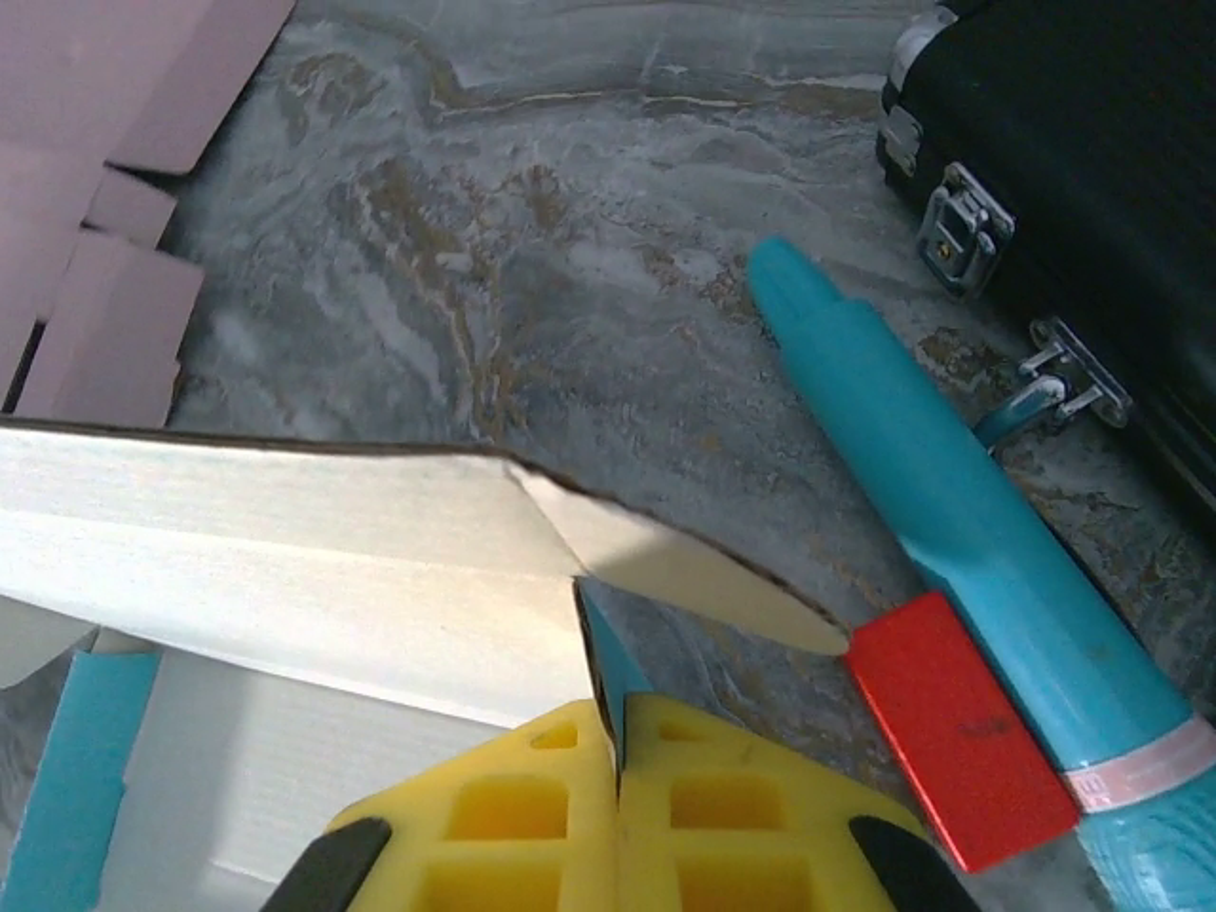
the small red block at (x=994, y=798) real width = 3.0 centimeters
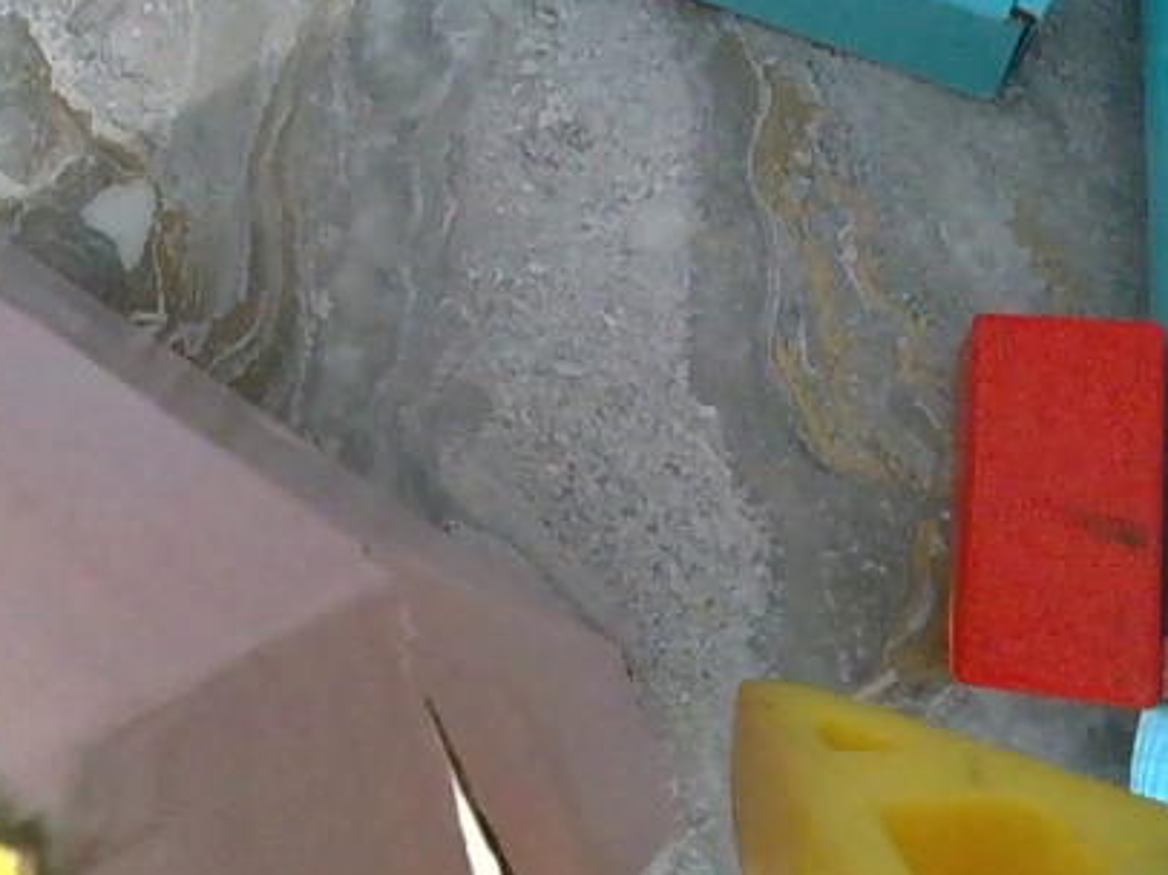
the red block at (x=1060, y=508) real width = 3.1 centimeters
